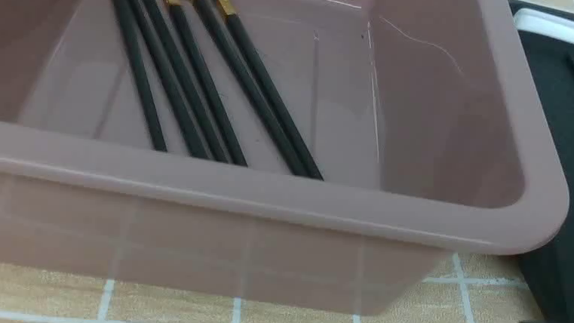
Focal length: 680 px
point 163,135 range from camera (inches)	12.4
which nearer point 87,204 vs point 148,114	point 87,204
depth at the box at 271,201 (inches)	7.0
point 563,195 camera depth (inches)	8.1
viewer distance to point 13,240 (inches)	9.0
